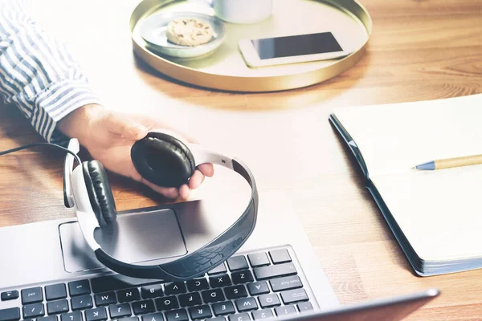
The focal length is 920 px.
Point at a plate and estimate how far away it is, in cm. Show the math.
Location: (174, 50)
Endpoints: (140, 32), (224, 36)
Apparent span = √((224 − 140)² + (36 − 32)²) = 84 px
Real span ≈ 10.2 cm
Distance from the camera = focal length × real span ÷ apparent span = 920 × 10.2 ÷ 84 = 111.7 cm
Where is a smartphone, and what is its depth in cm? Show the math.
Location: (292, 49)
Endpoints: (241, 52), (349, 46)
Apparent span = √((349 − 241)² + (52 − 46)²) = 108 px
Real span ≈ 12.9 cm
Distance from the camera = focal length × real span ÷ apparent span = 920 × 12.9 ÷ 108 = 109.9 cm
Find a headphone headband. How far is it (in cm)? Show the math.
Location: (185, 262)
Endpoints: (85, 237), (255, 220)
Apparent span = √((255 − 85)² + (237 − 220)²) = 171 px
Real span ≈ 14.7 cm
Distance from the camera = focal length × real span ÷ apparent span = 920 × 14.7 ÷ 171 = 79.1 cm
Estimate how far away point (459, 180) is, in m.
0.905
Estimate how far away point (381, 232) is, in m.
0.865
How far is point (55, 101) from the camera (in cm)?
98.0
